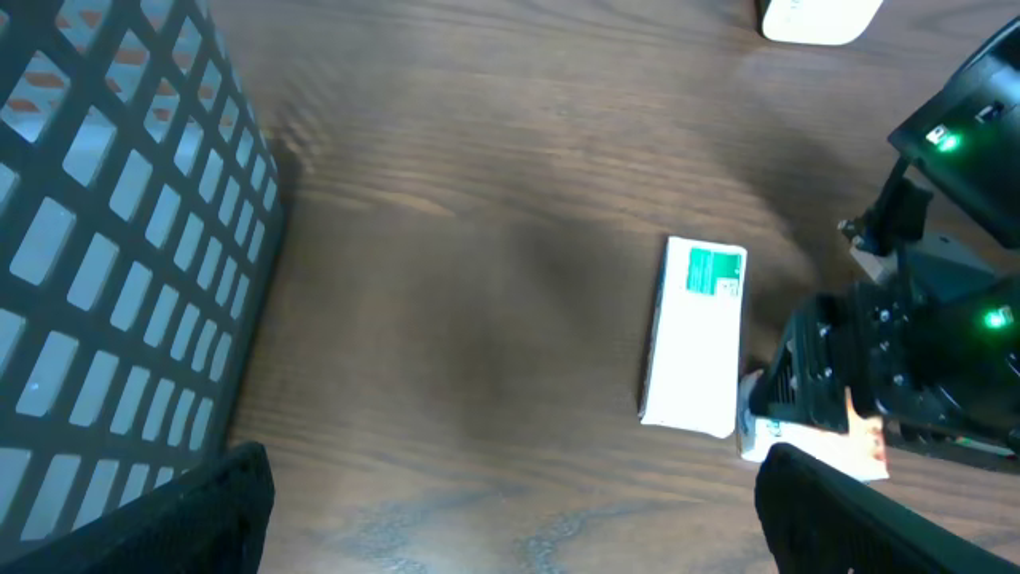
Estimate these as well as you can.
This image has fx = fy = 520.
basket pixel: column 112, row 239
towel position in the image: not found
